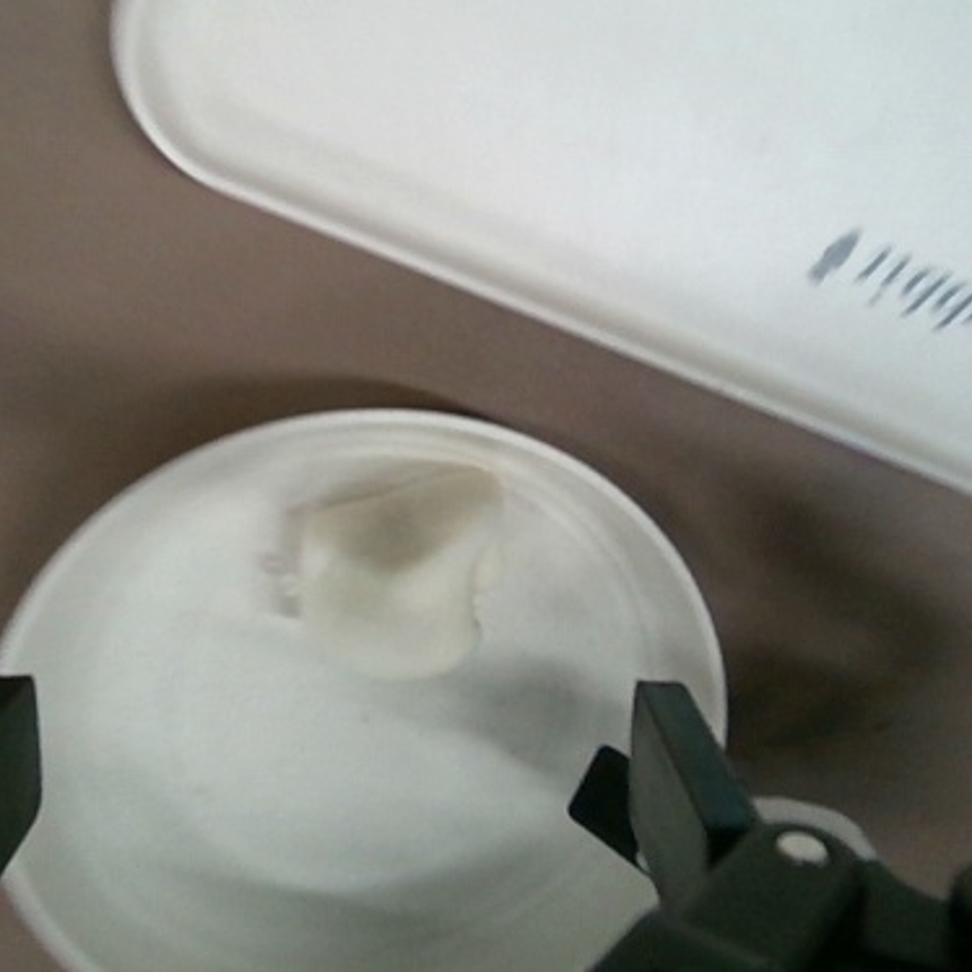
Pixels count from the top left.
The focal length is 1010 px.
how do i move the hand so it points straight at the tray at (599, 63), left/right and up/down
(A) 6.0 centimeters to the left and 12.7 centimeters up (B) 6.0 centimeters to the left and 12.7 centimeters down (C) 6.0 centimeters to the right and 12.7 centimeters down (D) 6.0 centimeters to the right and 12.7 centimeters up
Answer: (D)
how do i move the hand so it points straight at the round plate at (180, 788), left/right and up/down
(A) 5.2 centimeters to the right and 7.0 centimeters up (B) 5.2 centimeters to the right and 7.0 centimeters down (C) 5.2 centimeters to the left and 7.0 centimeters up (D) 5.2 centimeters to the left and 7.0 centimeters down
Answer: (D)
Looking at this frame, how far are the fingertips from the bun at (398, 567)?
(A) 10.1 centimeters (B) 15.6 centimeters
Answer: (A)
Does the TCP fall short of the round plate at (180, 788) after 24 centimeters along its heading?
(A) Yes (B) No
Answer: (B)
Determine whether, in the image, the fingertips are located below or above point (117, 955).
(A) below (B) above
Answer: (B)
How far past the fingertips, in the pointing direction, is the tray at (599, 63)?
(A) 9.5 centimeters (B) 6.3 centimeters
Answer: (A)
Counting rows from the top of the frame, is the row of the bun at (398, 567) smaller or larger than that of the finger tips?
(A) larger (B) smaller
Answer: (B)
